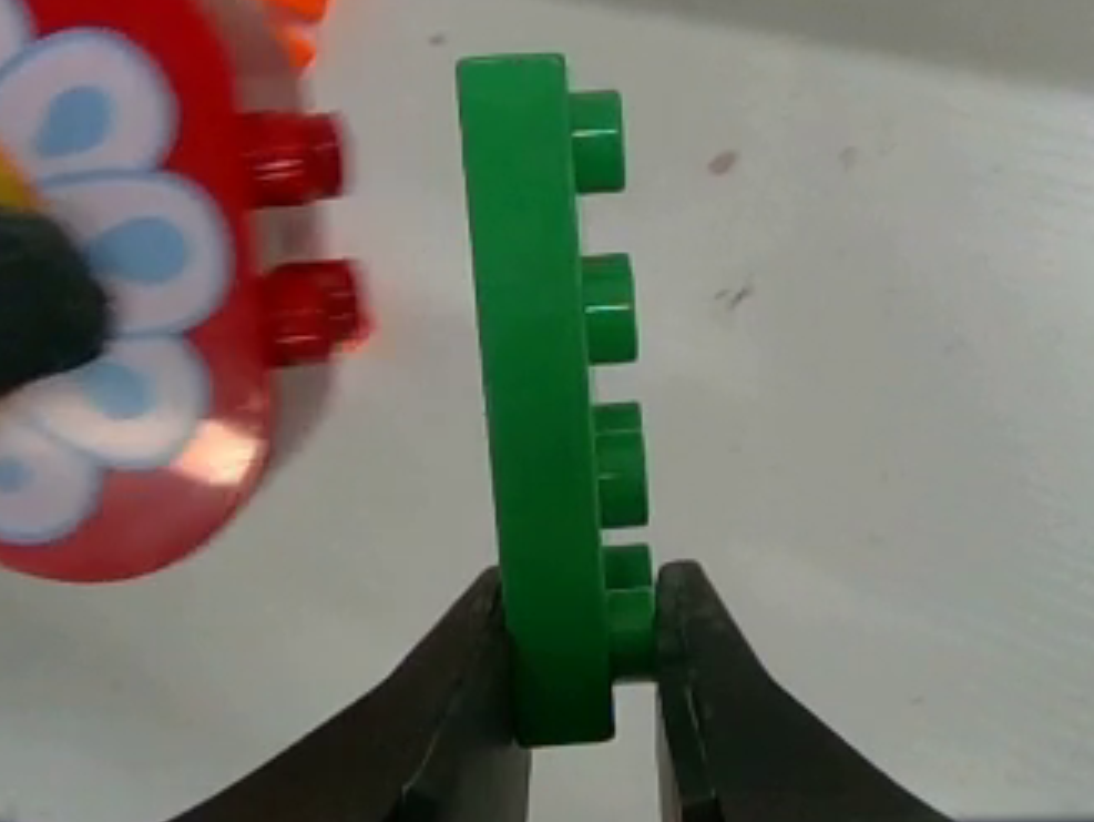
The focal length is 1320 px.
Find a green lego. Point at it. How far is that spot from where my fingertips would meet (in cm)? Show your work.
Where the fingertips would meet: at (595, 592), depth ≈ 14.9 cm
Green lego: at (543, 148), depth ≈ 11.3 cm
Forward = object depth − fingertip depth = 11.3 − 14.9 = -3.6 cm
Right of the fingertips ≈ -0.3 cm
Down from the fingertips ≈ -4.3 cm
Straight-line distance = √(forward² + right² + down²) = √((-3.6)² + (-0.3)² + (-4.3)²) = 5.6 cm
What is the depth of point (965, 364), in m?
0.244
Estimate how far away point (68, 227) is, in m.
0.124
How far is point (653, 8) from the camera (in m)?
0.265
